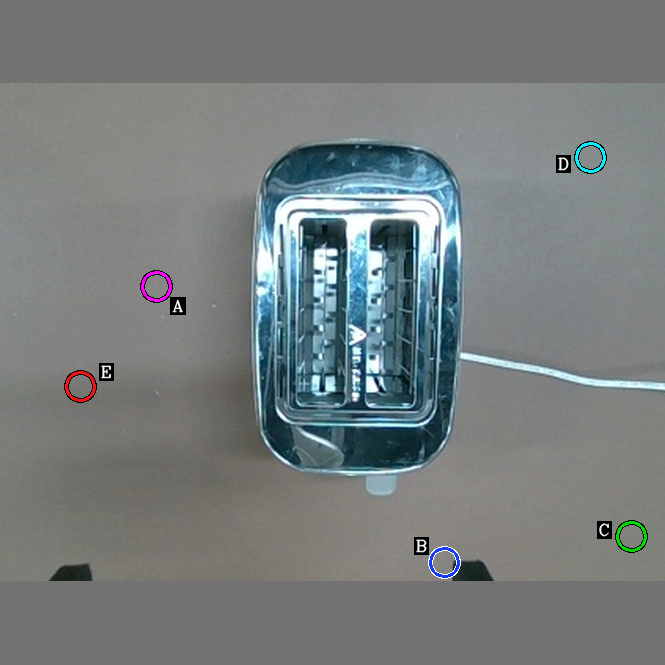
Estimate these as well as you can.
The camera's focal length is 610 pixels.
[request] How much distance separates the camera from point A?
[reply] 62.6 cm
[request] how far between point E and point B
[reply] 43.2 cm
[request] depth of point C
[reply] 64.9 cm
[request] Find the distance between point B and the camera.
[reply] 65.1 cm
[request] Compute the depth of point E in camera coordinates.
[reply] 63.3 cm
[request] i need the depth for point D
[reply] 61.9 cm
